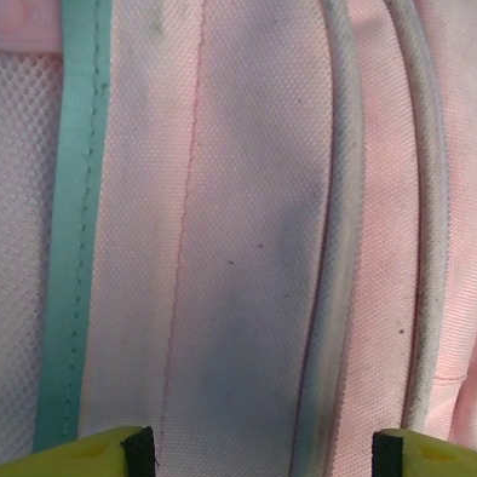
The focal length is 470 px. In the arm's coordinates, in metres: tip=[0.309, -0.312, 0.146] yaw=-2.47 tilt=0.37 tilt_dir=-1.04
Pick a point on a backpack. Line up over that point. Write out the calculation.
Backpack: pixel (243, 225)
Going straight down, the gripper lands at: (259, 426)
Offset right in the picture: about -0.003 m
Offset up in the picture: about 0.045 m
Picture right, in the arm's axes = (cos(yaw), sin(yaw)) = (cos(-2.47), sin(-2.47)) = (-0.783, -0.622)
Picture up, in the arm's axes = (-sin(yaw), cos(yaw)) = (0.622, -0.783)
Move = offset right * picture right + offset up * picture up = -0.003 * (-0.783, -0.622) + 0.045 * (0.622, -0.783) = (0.030, -0.033) m
New position = tip + move = (0.309, -0.312) + (0.030, -0.033) = (0.339, -0.345) m
Length of the move = sqrt(0.030^2 + (-0.033)^2) = 0.045 m
Lined up before the move (within 0.02 m)? 0.045 >= 0.02, so no
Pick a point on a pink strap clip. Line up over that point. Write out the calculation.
Pink strap clip: pixel (17, 19)
Going straight down, the gripper lands at: (259, 426)
Offset right in the picture: about -0.044 m
Offset up in the picture: about 0.082 m
Picture right, in the arm's axes = (cos(yaw), sin(yaw)) = (cos(-2.47), sin(-2.47)) = (-0.783, -0.622)
Picture up, in the arm's axes = (-sin(yaw), cos(yaw)) = (0.622, -0.783)
Move = offset right * picture right + offset up * picture up = -0.044 * (-0.783, -0.622) + 0.082 * (0.622, -0.783) = (0.085, -0.037) m
New position = tip + move = (0.309, -0.312) + (0.085, -0.037) = (0.394, -0.349) m
Length of the move = sqrt(0.085^2 + (-0.037)^2) = 0.093 m
Lined up before the move (within 0.02 m)? 0.093 >= 0.02, so no
